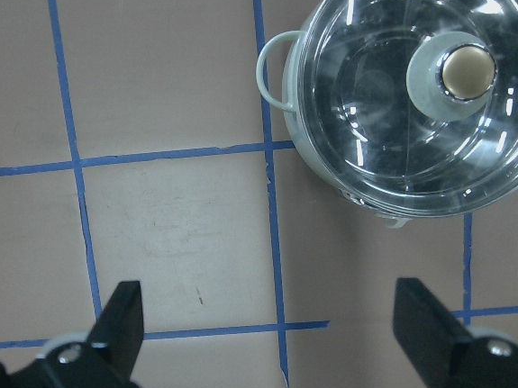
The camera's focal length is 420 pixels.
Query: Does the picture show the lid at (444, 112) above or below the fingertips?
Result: Above
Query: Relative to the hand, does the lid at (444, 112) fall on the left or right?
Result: Right
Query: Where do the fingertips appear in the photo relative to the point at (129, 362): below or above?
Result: Above
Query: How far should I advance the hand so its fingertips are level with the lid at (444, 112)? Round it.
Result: Approx. 0.19 m
